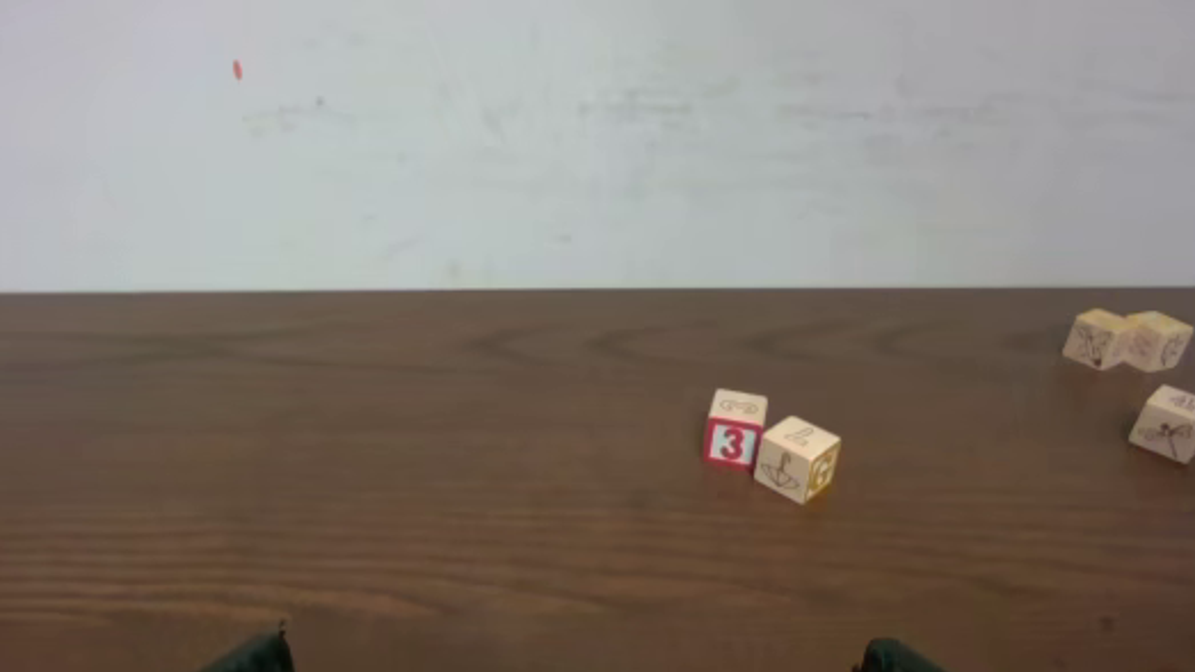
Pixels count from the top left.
1. What's the distance to the cream cube at (1177, 414) from the camera position, in cm?
40.7 cm
2. What's the distance between the block at (803, 446) and the cream cube at (1177, 414), in cm?
22.2 cm
3. Camera-to-block at (803, 446) range, in cm?
37.3 cm
4. Would the block at (803, 446) go between two walls 7 cm apart? Return a boolean.
True
